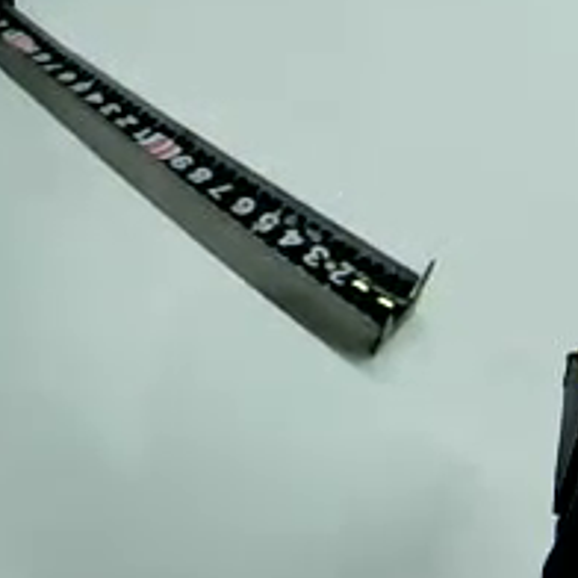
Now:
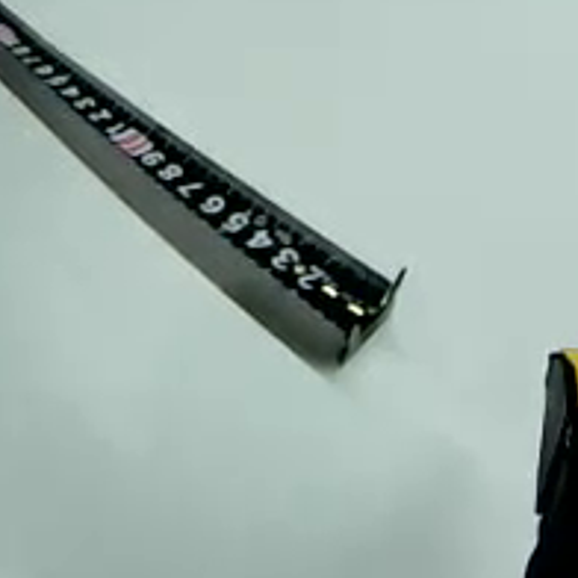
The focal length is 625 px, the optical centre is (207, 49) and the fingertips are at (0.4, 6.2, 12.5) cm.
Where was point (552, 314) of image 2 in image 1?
[567, 308]
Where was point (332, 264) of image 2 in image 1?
[362, 260]
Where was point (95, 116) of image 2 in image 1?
[121, 121]
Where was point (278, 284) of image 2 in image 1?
[311, 280]
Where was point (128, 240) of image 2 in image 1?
[154, 241]
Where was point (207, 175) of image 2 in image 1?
[237, 177]
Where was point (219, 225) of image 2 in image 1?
[251, 225]
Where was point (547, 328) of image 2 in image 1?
[564, 328]
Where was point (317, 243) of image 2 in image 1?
[346, 240]
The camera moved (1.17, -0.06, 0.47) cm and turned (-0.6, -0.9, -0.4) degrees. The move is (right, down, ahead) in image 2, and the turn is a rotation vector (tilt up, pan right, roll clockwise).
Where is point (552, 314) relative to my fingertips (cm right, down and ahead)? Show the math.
Same point in image 1: (567, 308)
Lens distortion: too large to triangulate
Depth: about 15.2 cm
Right of the camera: about 10.2 cm
Down from the camera: about 7.8 cm
Offset = (right, down, depth) - fingertips = (10.2, 7.8, 15.2) - (0.4, 6.2, 12.5) = (9.8, 1.6, 2.7) cm
Between the fingers? no
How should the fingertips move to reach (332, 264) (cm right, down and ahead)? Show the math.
Same point in image 1: (362, 260)
Lens distortion: too large to triangulate
Depth: about 15.8 cm
Right of the camera: about 3.3 cm
Down from the camera: about 5.8 cm
Offset = (right, down, depth) - fingertips = (3.3, 5.8, 15.8) - (0.4, 6.2, 12.5) = (2.9, -0.4, 3.3) cm
Between the fingers? no
